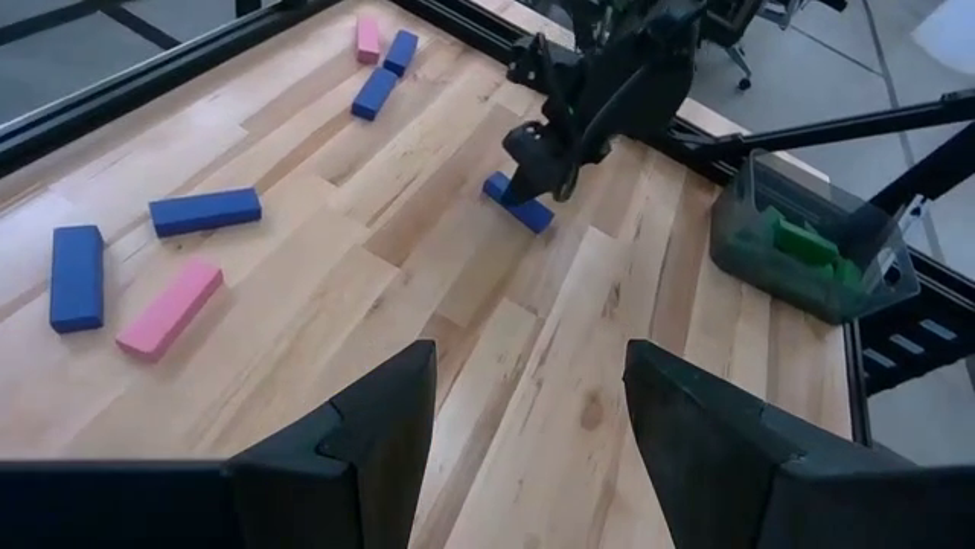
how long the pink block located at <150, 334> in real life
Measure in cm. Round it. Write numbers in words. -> eight centimetres
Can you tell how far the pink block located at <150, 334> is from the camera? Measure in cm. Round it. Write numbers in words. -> thirty-two centimetres
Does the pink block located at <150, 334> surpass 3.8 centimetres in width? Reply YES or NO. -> NO
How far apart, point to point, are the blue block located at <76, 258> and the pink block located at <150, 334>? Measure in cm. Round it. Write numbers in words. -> eight centimetres
